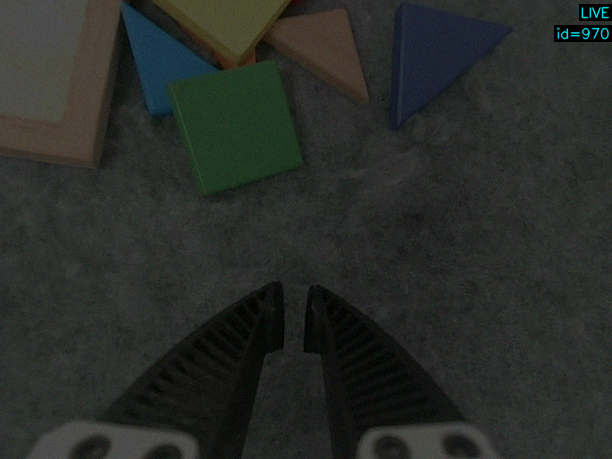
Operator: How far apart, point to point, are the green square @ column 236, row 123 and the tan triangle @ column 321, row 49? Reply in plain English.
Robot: Approximately 4.4 centimetres.
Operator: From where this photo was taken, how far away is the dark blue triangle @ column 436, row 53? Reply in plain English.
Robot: Around 16.2 centimetres.
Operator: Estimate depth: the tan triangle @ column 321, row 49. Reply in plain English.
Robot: Maybe 15.4 centimetres.
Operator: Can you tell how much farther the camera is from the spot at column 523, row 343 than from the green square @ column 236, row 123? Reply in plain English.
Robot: Depth difference is 2.2 centimetres.
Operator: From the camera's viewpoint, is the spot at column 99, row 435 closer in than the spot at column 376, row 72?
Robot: yes
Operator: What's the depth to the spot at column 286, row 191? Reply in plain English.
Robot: Maybe 15.1 centimetres.
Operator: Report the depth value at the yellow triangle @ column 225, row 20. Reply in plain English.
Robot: The camera is 13.8 centimetres from the yellow triangle @ column 225, row 20.
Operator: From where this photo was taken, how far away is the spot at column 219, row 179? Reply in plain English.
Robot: I'd say 13.6 centimetres.
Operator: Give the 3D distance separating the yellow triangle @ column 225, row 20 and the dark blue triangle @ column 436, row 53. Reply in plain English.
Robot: I get 7.8 centimetres.
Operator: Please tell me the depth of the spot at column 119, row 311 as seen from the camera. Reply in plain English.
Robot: Looks like 13.3 centimetres.
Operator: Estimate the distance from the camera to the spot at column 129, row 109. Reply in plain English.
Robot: Estimated at 14.4 centimetres.
